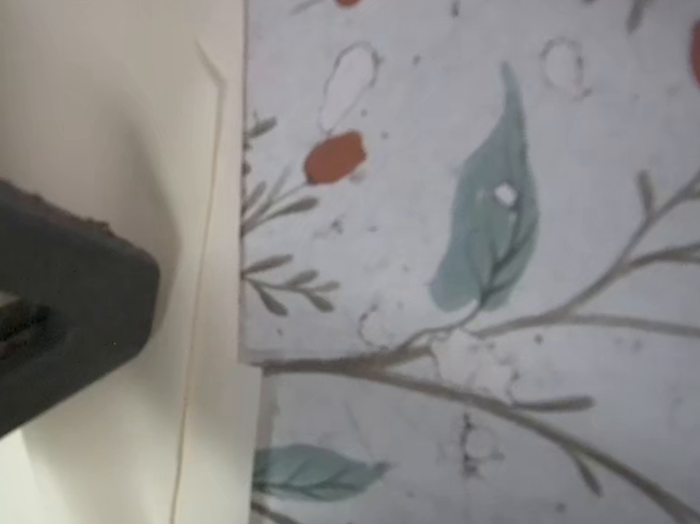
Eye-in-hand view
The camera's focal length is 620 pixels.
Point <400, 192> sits 9.6 centimeters from the camera.
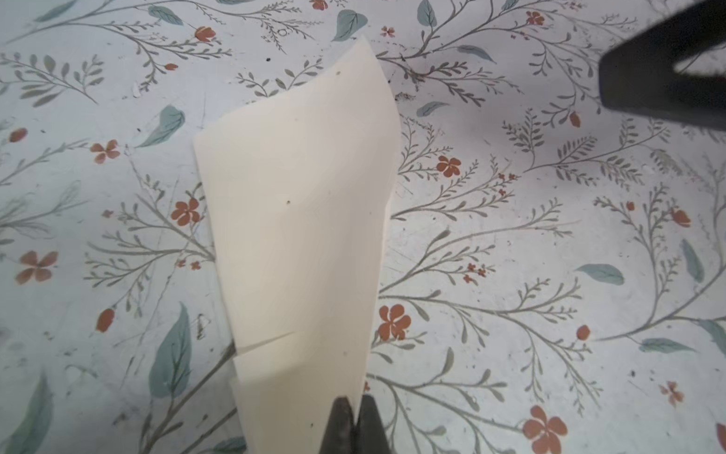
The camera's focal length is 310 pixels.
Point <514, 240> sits 16.6 centimeters from the camera.
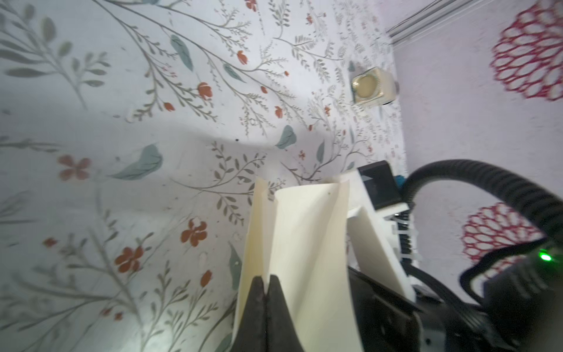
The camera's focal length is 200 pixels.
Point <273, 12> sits 21.1 centimeters from the camera.
